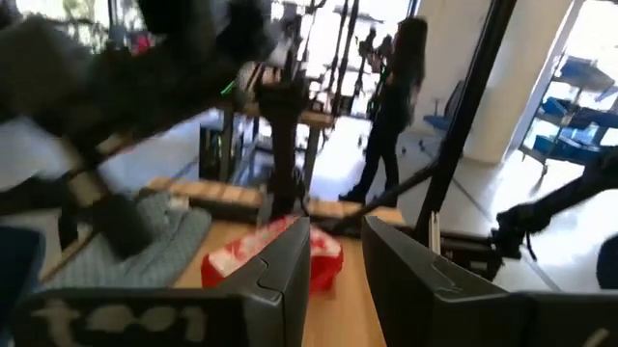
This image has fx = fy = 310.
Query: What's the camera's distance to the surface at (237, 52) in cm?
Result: 24.3 centimeters
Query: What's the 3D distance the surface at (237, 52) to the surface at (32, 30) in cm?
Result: 12.3 centimeters
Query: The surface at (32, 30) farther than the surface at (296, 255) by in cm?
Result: 10.8 centimeters
